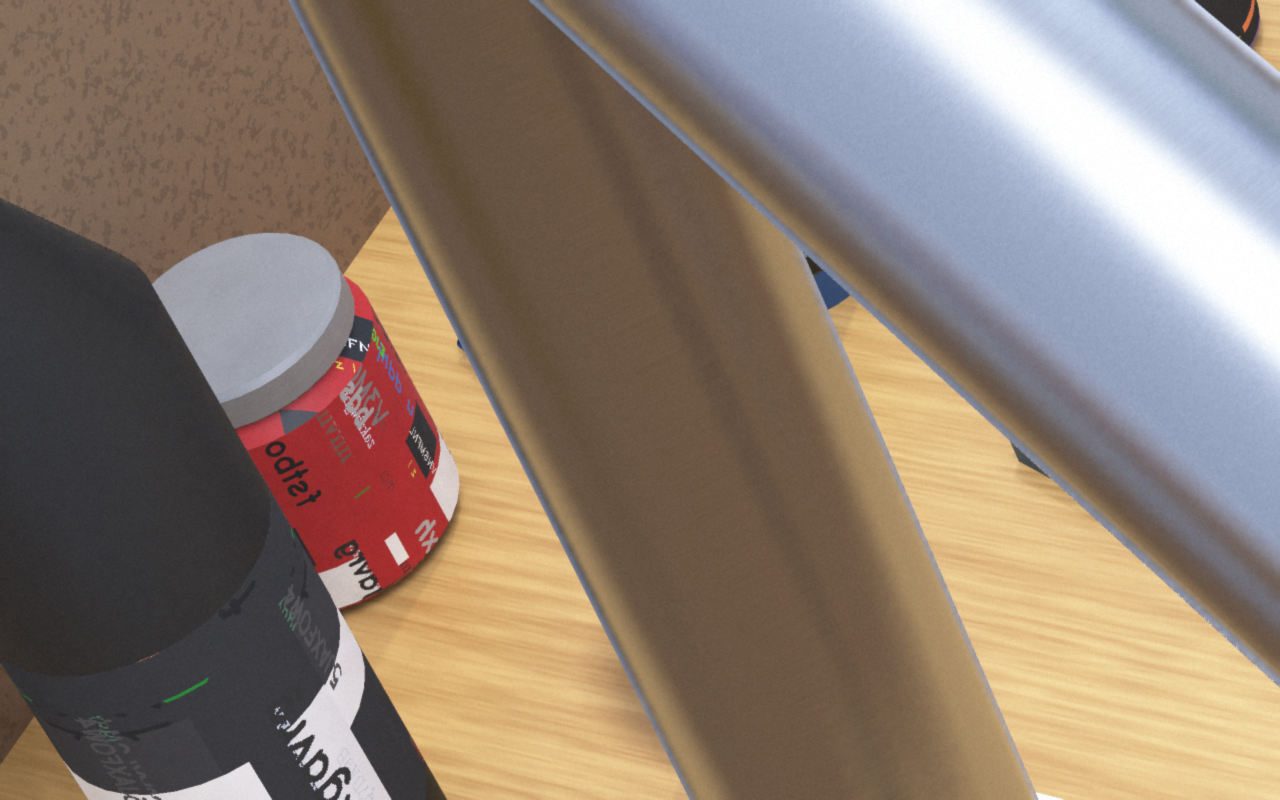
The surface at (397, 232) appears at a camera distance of 1.78 m.
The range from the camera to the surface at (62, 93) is 1.65 m.
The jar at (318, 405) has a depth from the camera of 1.60 m.
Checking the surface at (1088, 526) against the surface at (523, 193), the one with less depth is the surface at (523, 193).
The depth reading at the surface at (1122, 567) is 1.54 m.
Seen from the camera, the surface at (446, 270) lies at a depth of 0.98 m.
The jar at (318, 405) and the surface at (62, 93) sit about 0.14 m from each other.
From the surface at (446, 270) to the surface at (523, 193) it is 0.03 m.
